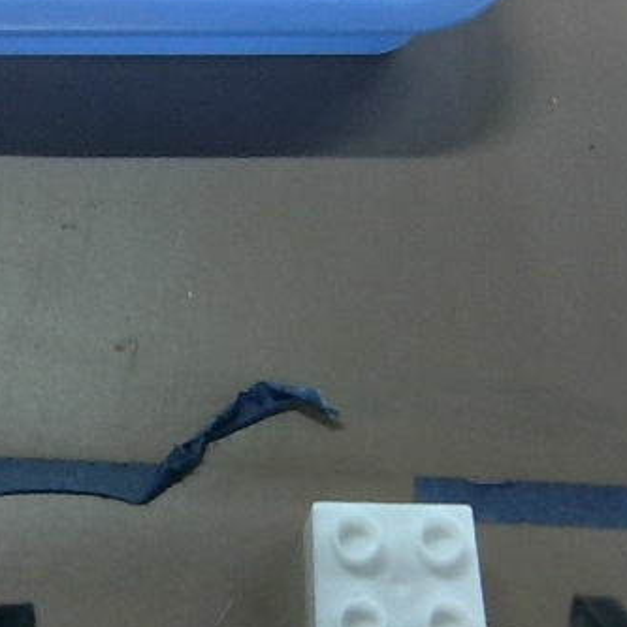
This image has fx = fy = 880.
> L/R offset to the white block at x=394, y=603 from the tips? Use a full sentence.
To line the gripper up with the white block at x=394, y=603, it needs to move 18 mm right.
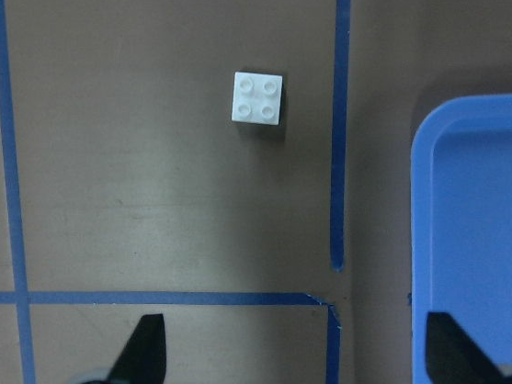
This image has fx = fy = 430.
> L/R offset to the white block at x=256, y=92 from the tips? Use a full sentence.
To line the gripper up with the white block at x=256, y=92, it needs to move 19 mm left.
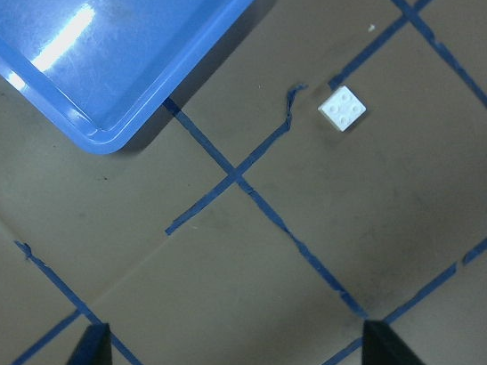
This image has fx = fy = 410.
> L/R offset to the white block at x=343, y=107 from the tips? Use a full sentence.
To line the gripper up with the white block at x=343, y=107, it needs to move 126 mm right.
